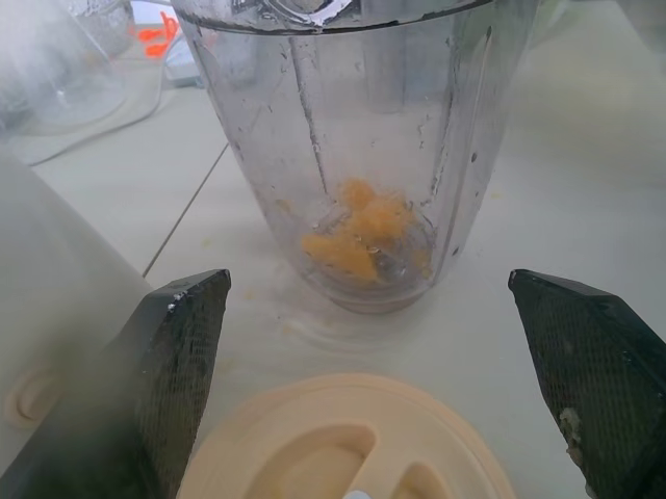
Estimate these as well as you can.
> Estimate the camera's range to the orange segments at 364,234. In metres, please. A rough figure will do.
About 0.16 m.
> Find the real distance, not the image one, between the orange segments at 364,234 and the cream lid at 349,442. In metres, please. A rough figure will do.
About 0.08 m.
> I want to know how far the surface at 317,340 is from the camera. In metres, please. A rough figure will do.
About 0.21 m.
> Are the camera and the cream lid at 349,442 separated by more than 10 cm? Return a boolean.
True
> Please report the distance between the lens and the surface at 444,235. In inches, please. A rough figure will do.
About 7 in.
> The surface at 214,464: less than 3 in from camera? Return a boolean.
False
